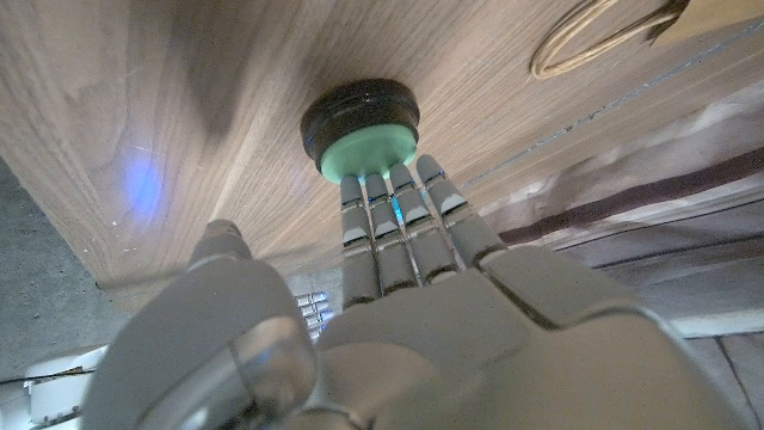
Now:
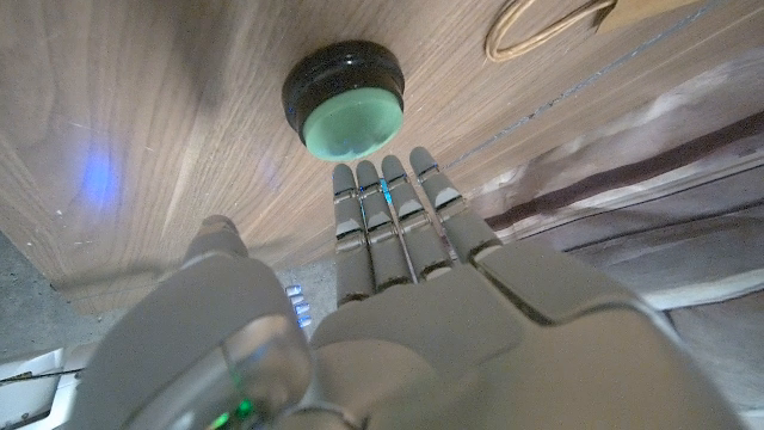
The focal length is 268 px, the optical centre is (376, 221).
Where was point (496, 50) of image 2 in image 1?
[542, 68]
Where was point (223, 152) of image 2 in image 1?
[265, 168]
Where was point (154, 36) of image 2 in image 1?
[219, 69]
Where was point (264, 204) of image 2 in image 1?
[295, 215]
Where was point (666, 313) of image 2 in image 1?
[716, 338]
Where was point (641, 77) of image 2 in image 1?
[692, 87]
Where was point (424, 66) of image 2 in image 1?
[466, 85]
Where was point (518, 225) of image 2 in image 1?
[548, 237]
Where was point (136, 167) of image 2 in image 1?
[186, 183]
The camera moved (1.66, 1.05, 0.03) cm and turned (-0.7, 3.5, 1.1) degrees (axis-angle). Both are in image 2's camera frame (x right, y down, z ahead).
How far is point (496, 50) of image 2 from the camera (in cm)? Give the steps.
Same point in image 1: (542, 68)
Lens distortion: small, but non-square pixels can throw off triangulation
Estimated depth ~ 19.7 cm
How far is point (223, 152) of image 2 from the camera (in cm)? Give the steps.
Same point in image 1: (265, 168)
Lens distortion: small
With the camera's turn undone = (265, 168) rotated by (0.7, -3.5, -1.1) degrees = (244, 165)
Disparity in x = 244 - 223 = 21 px
Pixels from centre = 244 - 376 = -132 px
Depth = (focal length * move right - pixels from centre * move ahead) / disparity = (268 * 1.66 - (-132) * 0.03) / 21 = (444.88 - (-3.96)) / 21 = 448.84 / 21 = 21.4 cm
